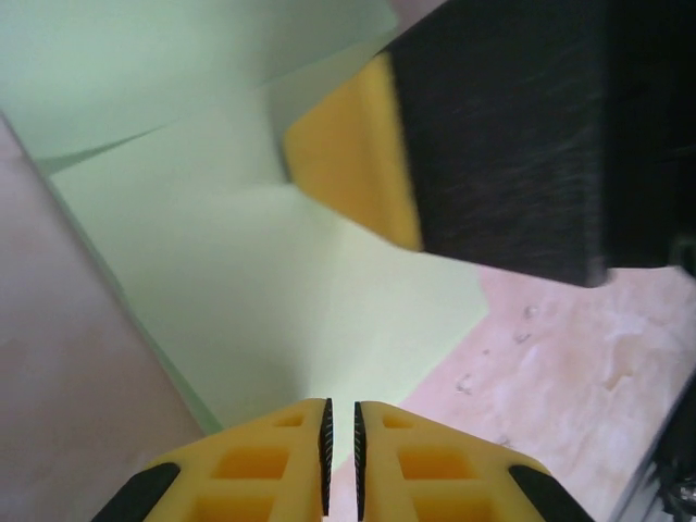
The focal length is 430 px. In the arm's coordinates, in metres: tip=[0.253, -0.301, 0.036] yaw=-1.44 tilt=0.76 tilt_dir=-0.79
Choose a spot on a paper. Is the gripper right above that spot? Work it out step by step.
Paper: pixel (98, 73)
Where the gripper would land: (294, 395)
Error right in the image ≈ -0.044 m
Error up in the image ≈ 0.071 m
Image right, in the arm's axes = (cos(yaw), sin(yaw)) = (cos(-1.44), sin(-1.44)) = (0.130, -0.991)
Image up, in the arm's axes = (-sin(yaw), cos(yaw)) = (0.991, 0.130)
Move = error right × image right + error up × image up = -0.044 × (0.130, -0.991) + 0.071 × (0.991, 0.130) = (0.065, 0.053) m
New position = tip + move = (0.253, -0.301) + (0.065, 0.053) = (0.318, -0.248) m
Length of the move = √(0.065² + 0.053²) = 0.084 m
Lined up (within 0.02 m)? 0.084 ≥ 0.02, so no
